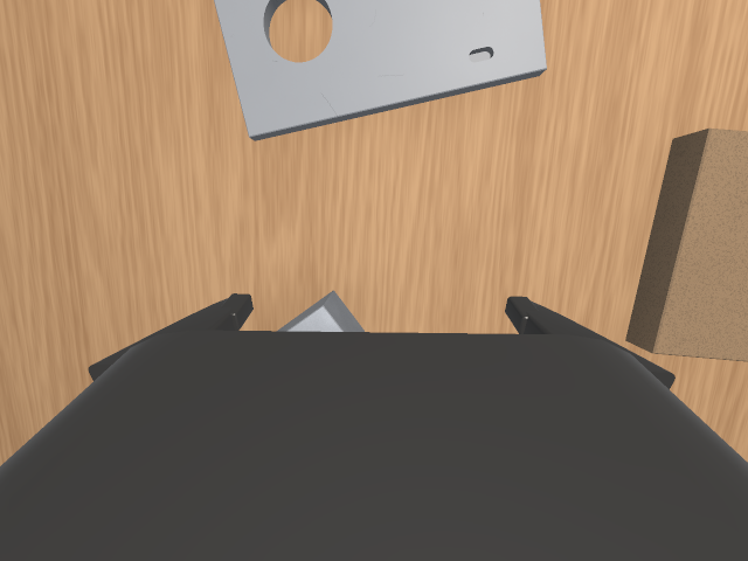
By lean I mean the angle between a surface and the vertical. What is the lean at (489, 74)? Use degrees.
89 degrees.
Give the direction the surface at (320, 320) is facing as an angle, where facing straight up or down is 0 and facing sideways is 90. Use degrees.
0 degrees.
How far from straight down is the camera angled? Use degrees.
10 degrees.
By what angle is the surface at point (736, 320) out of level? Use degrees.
0 degrees.
